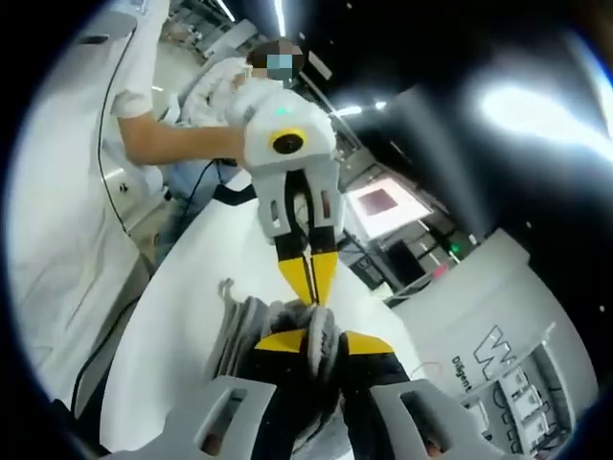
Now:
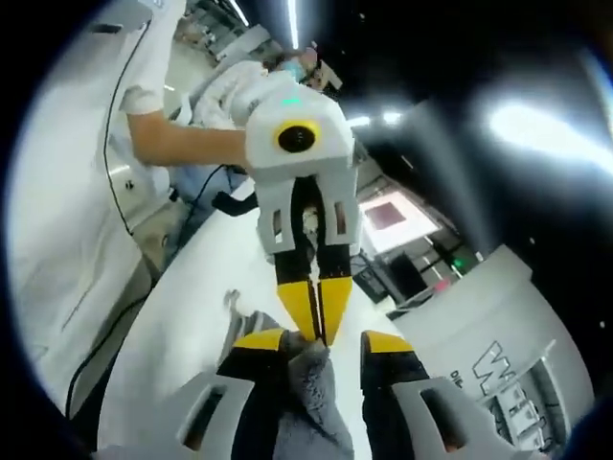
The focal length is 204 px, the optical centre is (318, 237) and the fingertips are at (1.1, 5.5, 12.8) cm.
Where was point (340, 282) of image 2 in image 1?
[327, 256]
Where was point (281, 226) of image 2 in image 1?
[277, 213]
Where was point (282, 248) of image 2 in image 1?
[280, 232]
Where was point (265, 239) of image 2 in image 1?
[265, 224]
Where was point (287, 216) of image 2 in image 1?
[282, 204]
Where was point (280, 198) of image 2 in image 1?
[275, 190]
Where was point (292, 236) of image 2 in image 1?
[287, 221]
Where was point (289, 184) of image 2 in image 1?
[282, 177]
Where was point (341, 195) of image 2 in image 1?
[326, 185]
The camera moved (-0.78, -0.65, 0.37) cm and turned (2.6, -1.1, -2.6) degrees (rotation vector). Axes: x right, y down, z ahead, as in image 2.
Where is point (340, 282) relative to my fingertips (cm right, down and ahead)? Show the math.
Same point in image 1: (327, 256)
Lens distortion: too large to triangulate
Depth by eye: about 13.3 cm
Right of the camera = (x - centre x) * depth / focal length = (340 - 318) * 13.3 / 204 = 1.4 cm
Down from the camera = (y - centre y) * depth / focal length = (282 - 237) * 13.3 / 204 = 2.9 cm
From the fingertips = (right, down, depth) - fingertips = (1.4, 2.9, 13.3) - (1.1, 5.5, 12.8) = (0.3, -2.6, 0.5) cm
Would closing now pinch that exact spot? no
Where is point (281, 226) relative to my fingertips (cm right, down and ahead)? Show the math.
Same point in image 1: (277, 213)
Lens distortion: small
With the camera's turn undone = (277, 213) rotated by (-2.6, 1.1, 2.6) degrees = (282, 221)
Parallax in y = 221 - 226 = -5 px, too small to triangulate
Depth by eye: about 14.7 cm
Right of the camera = (x - centre x) * depth / focal length = (281 - 318) * 14.7 / 204 = -2.7 cm
Down from the camera = (y - centre y) * depth / focal length = (226 - 237) * 14.7 / 204 = -0.8 cm
From the fingertips = (right, down, depth) - fingertips = (-2.7, -0.8, 14.7) - (1.1, 5.5, 12.8) = (-3.8, -6.3, 1.9) cm
Would closing now pinch that exact spot? no
